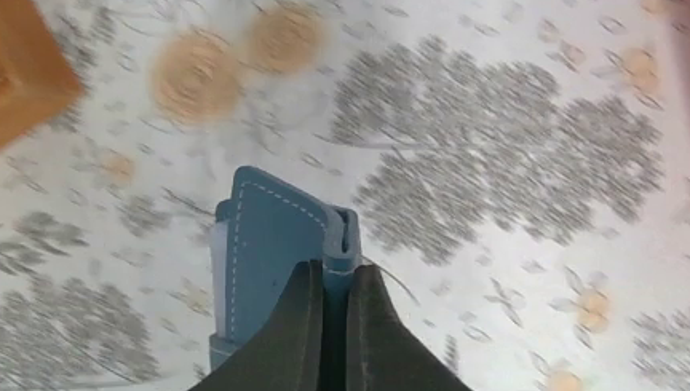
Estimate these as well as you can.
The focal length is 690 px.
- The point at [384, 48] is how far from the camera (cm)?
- 27.8 cm
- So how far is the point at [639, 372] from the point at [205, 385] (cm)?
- 23.9 cm
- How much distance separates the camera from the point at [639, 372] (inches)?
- 10.8 in
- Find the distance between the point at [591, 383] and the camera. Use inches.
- 10.9 in
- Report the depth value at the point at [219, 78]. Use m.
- 0.287 m
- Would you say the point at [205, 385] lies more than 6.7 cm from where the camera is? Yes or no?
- yes
